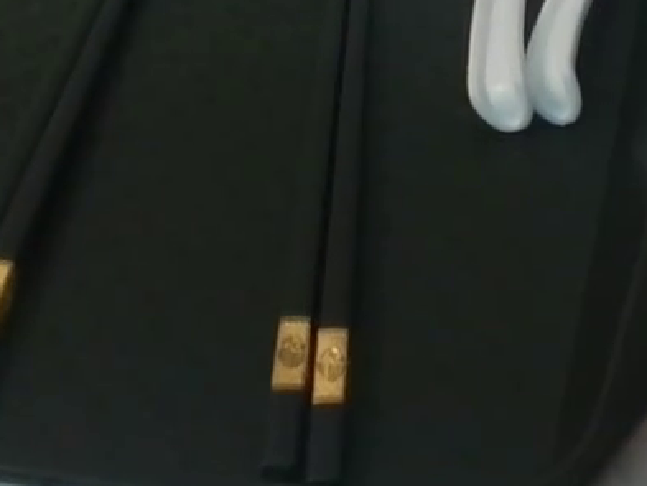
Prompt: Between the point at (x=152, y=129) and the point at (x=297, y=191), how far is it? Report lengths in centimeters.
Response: That's roughly 4.7 centimeters.

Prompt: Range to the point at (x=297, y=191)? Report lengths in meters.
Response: About 0.357 meters from the camera.

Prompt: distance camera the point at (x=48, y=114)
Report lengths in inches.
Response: Approximately 15.2 inches.

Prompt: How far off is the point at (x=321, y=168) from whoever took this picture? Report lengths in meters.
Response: The camera is 0.361 meters from the point at (x=321, y=168).

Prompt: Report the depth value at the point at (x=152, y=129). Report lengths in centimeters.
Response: Approximately 38.3 centimeters.

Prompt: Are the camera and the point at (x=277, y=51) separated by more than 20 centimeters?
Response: Yes

